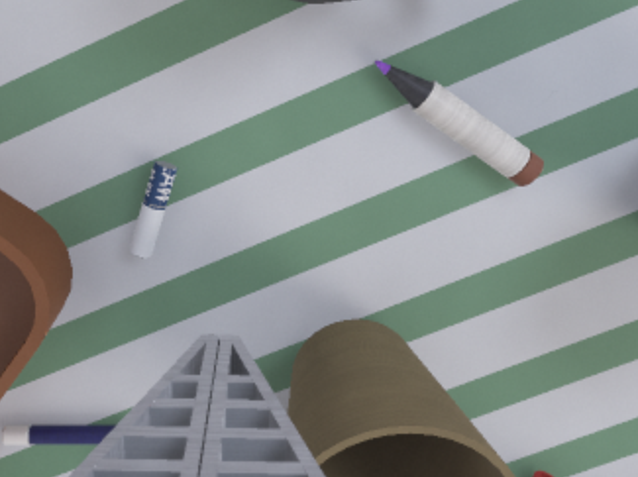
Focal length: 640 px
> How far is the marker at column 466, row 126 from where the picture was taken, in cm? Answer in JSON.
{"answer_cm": 27.5}
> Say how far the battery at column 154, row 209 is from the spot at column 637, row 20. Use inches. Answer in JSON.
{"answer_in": 8.7}
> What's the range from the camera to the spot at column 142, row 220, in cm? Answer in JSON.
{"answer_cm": 27.8}
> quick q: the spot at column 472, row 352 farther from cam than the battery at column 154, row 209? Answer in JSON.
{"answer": true}
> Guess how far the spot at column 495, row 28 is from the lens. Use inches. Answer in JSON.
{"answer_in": 10.9}
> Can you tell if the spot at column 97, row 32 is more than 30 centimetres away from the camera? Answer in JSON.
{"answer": false}
